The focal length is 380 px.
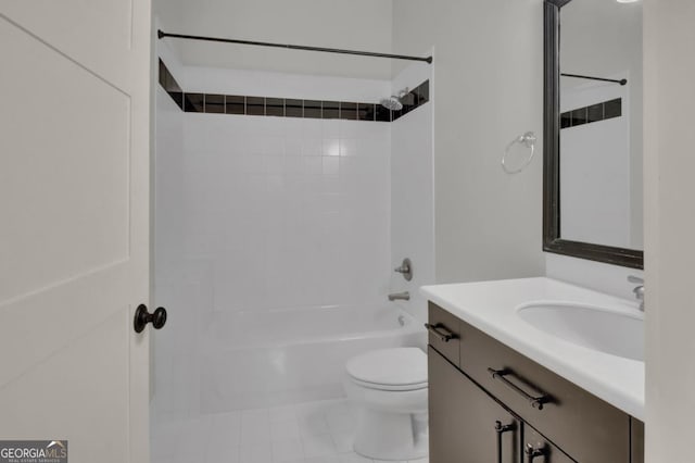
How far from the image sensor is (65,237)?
0.62 meters

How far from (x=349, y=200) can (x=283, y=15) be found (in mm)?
1439

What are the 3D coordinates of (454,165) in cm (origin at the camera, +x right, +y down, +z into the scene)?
(58, -36, 206)

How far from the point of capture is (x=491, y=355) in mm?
934

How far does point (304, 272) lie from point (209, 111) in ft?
4.43

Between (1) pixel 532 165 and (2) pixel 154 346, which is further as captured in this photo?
(2) pixel 154 346

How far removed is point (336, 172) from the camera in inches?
116

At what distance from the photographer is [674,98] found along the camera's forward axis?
1.18 feet

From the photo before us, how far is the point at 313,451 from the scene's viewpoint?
180 centimetres

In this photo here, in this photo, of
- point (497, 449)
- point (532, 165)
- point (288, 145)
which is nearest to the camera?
point (497, 449)

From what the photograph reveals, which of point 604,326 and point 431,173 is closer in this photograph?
point 604,326

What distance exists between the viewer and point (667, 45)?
36cm

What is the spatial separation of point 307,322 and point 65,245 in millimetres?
2383

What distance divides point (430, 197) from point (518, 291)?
46.3 inches

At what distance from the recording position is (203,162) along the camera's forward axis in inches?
106

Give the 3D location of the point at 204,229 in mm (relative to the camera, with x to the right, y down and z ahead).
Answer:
(-1018, -12, 2711)

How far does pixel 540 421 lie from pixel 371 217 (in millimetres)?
2309

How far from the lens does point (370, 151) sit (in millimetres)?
3002

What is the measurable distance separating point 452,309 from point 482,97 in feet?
3.84

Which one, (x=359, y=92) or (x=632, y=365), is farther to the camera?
(x=359, y=92)

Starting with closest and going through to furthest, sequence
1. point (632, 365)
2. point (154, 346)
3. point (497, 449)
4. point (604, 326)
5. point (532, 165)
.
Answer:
point (632, 365)
point (497, 449)
point (604, 326)
point (532, 165)
point (154, 346)

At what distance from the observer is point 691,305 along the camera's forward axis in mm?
347

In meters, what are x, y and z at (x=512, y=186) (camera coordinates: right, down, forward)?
(0.70, -0.19, 1.62)
